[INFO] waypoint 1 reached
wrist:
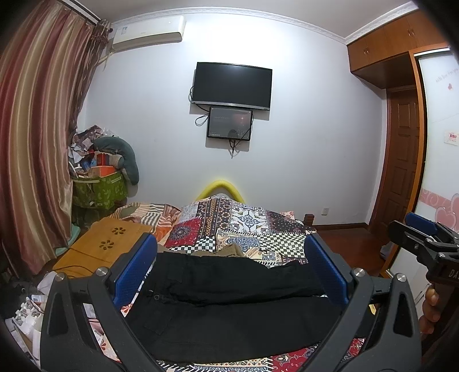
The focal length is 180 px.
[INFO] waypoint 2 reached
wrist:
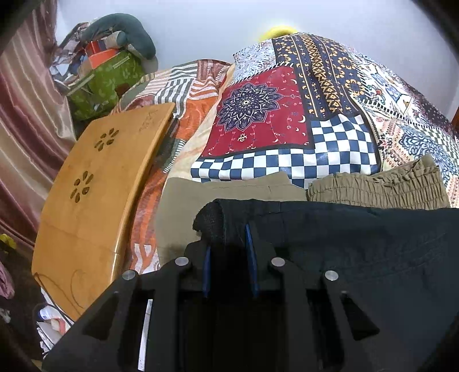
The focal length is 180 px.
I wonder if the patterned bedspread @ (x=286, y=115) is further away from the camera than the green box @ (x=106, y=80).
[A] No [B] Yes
A
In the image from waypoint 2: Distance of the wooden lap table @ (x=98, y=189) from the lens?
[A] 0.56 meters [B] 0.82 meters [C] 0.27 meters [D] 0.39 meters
C
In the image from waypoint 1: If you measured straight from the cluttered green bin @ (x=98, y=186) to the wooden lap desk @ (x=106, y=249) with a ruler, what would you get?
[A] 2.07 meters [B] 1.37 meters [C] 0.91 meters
C
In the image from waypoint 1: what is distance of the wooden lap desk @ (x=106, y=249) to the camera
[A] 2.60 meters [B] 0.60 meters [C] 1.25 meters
B
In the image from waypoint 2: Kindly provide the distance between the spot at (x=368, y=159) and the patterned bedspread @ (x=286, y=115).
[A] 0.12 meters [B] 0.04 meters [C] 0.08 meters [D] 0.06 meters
A
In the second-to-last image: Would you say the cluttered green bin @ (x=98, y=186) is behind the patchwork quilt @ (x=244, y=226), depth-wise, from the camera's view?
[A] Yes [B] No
A
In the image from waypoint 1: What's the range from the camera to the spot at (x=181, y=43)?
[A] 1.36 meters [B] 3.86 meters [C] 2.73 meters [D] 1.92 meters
A
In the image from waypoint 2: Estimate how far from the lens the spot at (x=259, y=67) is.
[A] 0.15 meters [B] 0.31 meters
B
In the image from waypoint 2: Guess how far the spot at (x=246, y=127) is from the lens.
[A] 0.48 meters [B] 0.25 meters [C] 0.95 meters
B
